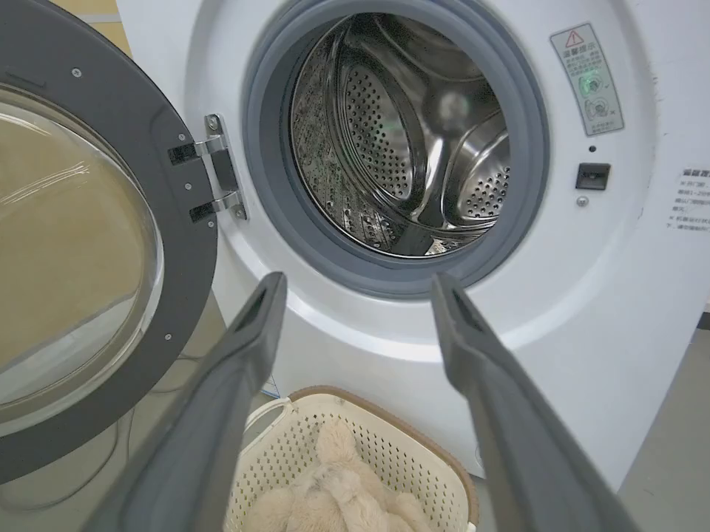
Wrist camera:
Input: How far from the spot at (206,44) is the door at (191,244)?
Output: 23.2 centimeters
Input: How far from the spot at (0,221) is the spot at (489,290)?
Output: 46.8 centimeters
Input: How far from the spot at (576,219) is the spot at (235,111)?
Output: 38.1 centimeters
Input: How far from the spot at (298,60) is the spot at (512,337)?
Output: 37.9 centimeters
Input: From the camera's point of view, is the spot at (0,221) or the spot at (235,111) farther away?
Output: the spot at (235,111)
